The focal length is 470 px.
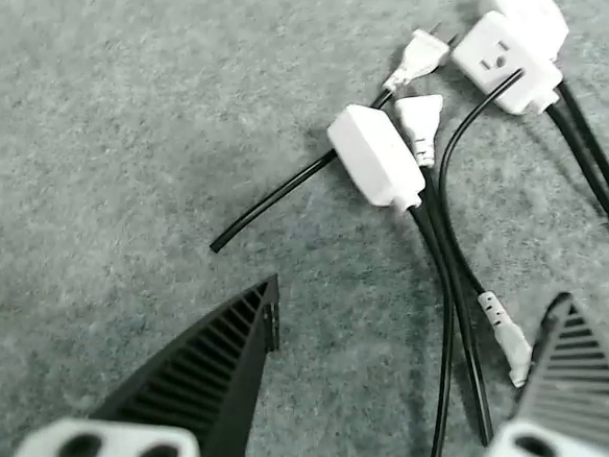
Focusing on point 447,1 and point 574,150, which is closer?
point 574,150

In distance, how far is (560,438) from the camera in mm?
71

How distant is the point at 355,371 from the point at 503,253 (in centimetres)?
8.7

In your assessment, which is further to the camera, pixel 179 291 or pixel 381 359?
pixel 179 291

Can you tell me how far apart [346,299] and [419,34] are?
0.156 m

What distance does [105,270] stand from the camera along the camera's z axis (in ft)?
0.779

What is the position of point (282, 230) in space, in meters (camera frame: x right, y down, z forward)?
(-0.011, 0.001, 0.235)

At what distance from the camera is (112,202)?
0.254m

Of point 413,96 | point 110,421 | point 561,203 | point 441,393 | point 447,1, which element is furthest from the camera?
point 447,1

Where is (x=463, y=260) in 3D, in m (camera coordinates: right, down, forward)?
(0.072, 0.014, 0.215)

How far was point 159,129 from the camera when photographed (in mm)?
272

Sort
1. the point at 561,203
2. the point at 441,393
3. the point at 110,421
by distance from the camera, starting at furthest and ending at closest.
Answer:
1. the point at 561,203
2. the point at 441,393
3. the point at 110,421

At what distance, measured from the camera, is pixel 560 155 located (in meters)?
0.235

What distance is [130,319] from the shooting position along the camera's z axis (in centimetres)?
22.4

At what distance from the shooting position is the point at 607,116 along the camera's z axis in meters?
0.242

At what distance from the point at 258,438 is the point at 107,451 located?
137 millimetres

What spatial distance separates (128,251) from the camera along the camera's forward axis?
24.1cm

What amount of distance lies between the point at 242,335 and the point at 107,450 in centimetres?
4.2

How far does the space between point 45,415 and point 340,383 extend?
0.131 m

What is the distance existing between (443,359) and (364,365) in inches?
1.31

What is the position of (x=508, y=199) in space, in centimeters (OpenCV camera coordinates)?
(9.8, -1.4, 22.7)

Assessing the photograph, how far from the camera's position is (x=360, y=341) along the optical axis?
20.7 cm

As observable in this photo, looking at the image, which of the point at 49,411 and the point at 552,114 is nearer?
the point at 49,411
